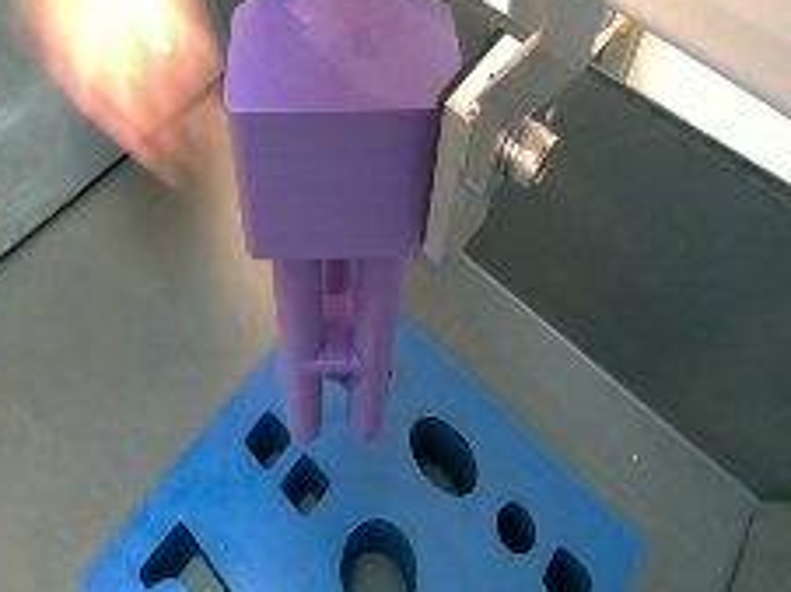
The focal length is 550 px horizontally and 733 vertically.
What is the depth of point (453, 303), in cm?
44.8
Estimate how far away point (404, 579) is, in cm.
34.3
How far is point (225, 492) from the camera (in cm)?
32.5
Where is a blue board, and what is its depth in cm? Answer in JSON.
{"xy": [250, 576], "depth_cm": 30.2}
